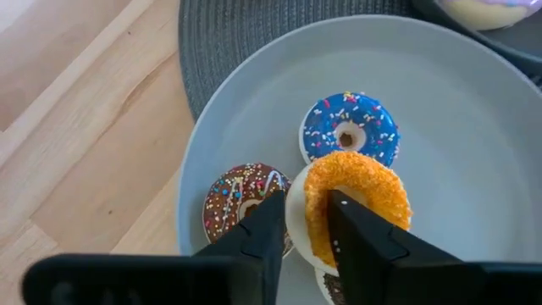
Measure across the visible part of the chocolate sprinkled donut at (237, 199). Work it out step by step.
True span ≈ 3.9 cm
Edges: (202, 219), (274, 168)
Apparent span = √((274 - 202)² + (219 - 168)²) = 88 px
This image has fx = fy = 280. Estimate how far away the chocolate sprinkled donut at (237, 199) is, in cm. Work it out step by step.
Distance from the camera = focal length · true span / apparent span = 280 · 3.9 / 88 = 12.4 cm
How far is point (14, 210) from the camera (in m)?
0.14
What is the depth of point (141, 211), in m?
0.14
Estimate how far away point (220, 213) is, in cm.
12.1
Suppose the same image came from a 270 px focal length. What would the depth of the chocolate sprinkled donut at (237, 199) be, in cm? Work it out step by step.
Distance from the camera = focal length · true span / apparent span = 270 · 3.9 / 88 = 12.0 cm
